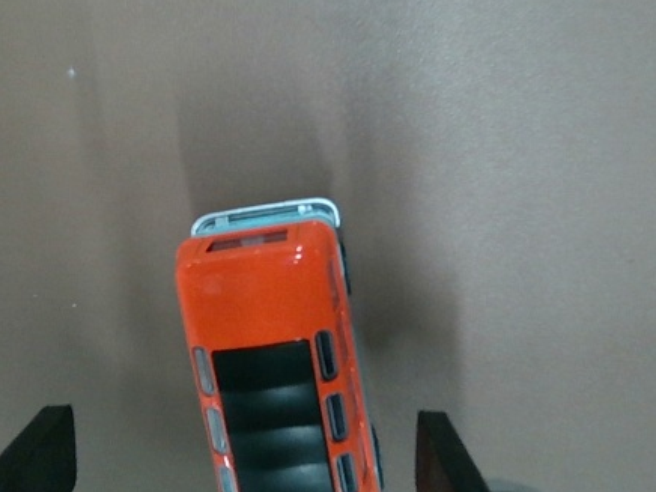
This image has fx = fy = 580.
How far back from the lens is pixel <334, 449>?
That's 16.3 centimeters.

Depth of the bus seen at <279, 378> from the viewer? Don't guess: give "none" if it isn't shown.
It's about 15.7 centimeters away.

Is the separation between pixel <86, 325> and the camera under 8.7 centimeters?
No.

